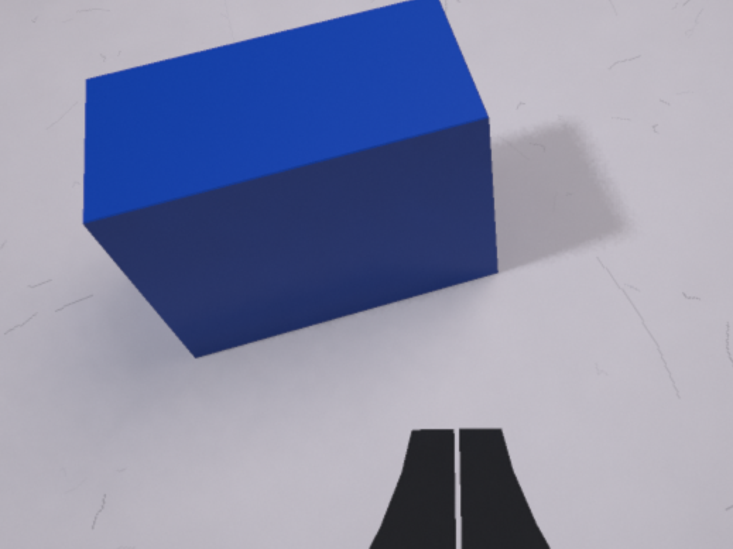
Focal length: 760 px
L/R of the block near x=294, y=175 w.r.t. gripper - left
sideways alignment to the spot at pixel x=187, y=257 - left: 8.2 centimetres
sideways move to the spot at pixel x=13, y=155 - left: 20.2 centimetres
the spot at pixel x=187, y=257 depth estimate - 23.4 centimetres
